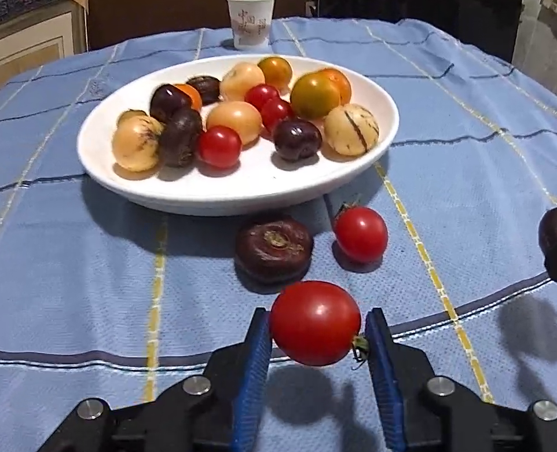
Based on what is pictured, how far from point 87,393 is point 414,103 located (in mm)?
392

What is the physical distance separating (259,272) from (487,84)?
0.445m

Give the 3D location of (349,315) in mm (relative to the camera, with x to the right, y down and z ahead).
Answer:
(22, 29, 110)

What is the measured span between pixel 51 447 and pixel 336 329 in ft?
0.287

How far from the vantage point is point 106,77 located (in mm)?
434

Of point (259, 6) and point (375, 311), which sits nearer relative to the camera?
point (375, 311)

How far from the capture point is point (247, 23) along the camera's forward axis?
1.499 ft

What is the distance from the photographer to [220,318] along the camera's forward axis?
6.82 inches

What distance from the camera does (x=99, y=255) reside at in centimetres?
20.4

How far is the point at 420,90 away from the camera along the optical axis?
0.387 metres

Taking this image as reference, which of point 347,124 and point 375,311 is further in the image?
point 347,124

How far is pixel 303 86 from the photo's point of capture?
0.249 m

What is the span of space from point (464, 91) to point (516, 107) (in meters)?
0.076

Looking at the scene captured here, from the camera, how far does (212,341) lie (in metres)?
0.162

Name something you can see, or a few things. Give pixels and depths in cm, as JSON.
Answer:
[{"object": "paper cup", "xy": [250, 19], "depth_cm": 45.2}]

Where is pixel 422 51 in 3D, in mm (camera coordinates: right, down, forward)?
(228, -288, 498)

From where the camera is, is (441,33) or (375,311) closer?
(375,311)

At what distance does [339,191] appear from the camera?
24.4 cm
